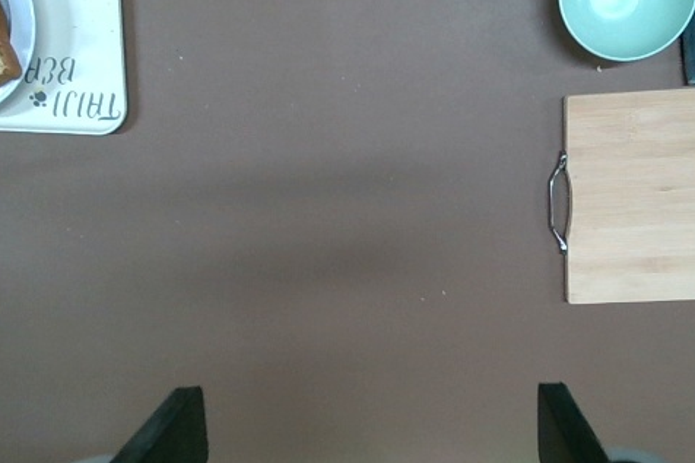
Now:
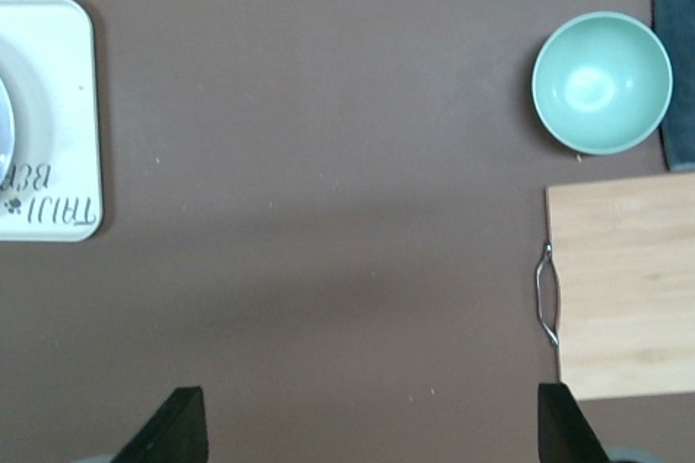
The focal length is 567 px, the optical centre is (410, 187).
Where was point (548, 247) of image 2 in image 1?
[563, 156]
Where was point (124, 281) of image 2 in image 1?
[148, 176]
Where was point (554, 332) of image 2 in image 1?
[563, 238]
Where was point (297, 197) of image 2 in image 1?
[318, 99]
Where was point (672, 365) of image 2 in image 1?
[675, 274]
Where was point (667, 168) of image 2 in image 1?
[686, 82]
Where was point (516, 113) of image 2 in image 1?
[539, 20]
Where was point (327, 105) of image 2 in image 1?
[351, 6]
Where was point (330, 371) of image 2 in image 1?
[346, 270]
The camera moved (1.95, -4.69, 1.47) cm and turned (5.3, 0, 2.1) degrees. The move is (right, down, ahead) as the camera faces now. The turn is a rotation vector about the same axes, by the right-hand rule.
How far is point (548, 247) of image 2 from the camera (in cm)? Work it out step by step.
In image 1: (563, 156)
Lens distortion: small
With the camera's turn undone = (563, 156) rotated by (-5.3, 0, -2.1) degrees = (563, 203)
Shift in y = 203 − 247 = -44 px
Pixels from centre = 203 − 187 = 16 px
Depth = (focal length × move down − pixels from centre × move ahead) / shift = (567 × (-4.69) − 16 × 1.47) / (-44) = (-2659.23 − 23.52) / (-44) = -2682.75 / (-44) = 61.0 cm
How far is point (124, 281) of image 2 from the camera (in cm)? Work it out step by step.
In image 1: (148, 176)
Lens distortion: small
With the camera's turn undone = (148, 176) rotated by (-5.3, 0, -2.1) degrees = (148, 238)
Shift in y = 238 − 281 = -43 px
Pixels from centre = 238 − 187 = 51 px
Depth = (focal length × move down − pixels from centre × move ahead) / shift = (567 × (-4.69) − 51 × 1.47) / (-43) = (-2659.23 − 74.97) / (-43) = -2734.2 / (-43) = 63.6 cm
